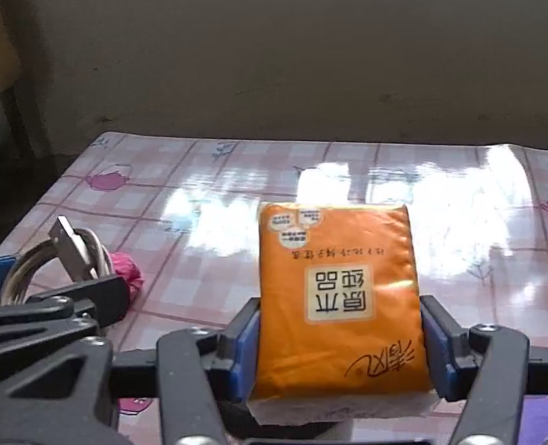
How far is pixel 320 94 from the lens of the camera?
1.168 metres

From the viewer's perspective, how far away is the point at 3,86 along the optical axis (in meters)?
1.050

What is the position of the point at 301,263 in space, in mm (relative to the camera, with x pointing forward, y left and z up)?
(130, -7, -11)

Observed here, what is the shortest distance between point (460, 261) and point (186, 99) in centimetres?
97.6

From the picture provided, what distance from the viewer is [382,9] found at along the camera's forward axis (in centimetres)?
101.1

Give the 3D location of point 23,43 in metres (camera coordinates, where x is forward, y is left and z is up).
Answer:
(1.206, 0.748, 0.498)

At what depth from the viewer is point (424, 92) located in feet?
3.658

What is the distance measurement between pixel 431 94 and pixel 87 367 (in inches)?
45.79

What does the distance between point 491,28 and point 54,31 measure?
1.143 metres

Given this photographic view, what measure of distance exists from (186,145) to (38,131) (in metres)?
0.967

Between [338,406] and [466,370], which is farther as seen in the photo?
[338,406]

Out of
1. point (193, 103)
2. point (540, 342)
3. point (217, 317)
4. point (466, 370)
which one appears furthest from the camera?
point (193, 103)

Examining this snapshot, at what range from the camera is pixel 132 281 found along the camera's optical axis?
0.442 m

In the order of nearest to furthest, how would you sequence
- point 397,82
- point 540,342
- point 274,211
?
point 274,211
point 540,342
point 397,82

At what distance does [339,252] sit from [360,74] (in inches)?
42.11

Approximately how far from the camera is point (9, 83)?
1.061m

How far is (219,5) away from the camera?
107.0 cm

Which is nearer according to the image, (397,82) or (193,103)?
(397,82)

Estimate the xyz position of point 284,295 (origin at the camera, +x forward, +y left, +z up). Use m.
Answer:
(0.124, -0.002, -0.019)

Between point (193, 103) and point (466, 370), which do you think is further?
point (193, 103)

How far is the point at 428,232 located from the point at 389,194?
73mm

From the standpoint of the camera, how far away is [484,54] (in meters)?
1.025

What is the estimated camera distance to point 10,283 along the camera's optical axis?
0.190 m
